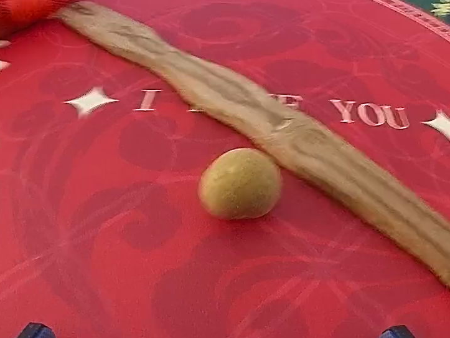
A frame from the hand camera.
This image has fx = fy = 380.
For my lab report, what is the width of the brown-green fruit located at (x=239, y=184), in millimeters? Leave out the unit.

28

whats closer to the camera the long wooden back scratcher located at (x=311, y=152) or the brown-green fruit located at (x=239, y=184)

brown-green fruit

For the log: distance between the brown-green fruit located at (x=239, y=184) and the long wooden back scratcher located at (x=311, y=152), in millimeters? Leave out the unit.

44

